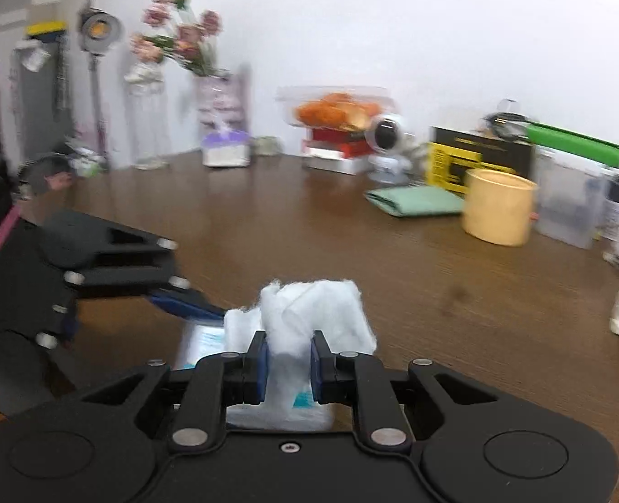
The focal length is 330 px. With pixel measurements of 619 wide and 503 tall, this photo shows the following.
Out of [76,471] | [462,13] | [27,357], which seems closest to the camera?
[76,471]

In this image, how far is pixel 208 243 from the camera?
0.399 metres

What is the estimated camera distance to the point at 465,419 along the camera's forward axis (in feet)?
0.191

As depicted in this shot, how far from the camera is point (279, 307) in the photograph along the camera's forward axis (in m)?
0.144

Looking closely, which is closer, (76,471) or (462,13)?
(76,471)

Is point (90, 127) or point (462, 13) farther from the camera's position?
point (90, 127)

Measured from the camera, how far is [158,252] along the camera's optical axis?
0.196 m

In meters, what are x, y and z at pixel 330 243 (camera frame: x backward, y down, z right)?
(-0.396, -0.010, 0.024)

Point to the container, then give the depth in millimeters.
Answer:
[203, 344], 182 millimeters

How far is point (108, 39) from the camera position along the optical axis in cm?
109.2

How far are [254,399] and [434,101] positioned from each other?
715 mm

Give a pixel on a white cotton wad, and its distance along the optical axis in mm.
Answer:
(312, 313), 144 mm

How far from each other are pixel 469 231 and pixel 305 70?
643 millimetres

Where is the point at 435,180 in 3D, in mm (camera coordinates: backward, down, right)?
(-616, -137, 244)

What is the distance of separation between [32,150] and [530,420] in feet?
11.319

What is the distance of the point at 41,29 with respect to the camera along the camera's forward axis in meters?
1.890

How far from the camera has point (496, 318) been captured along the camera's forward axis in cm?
25.8

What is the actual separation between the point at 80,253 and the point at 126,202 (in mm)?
477

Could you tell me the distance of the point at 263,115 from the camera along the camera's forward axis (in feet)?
3.195
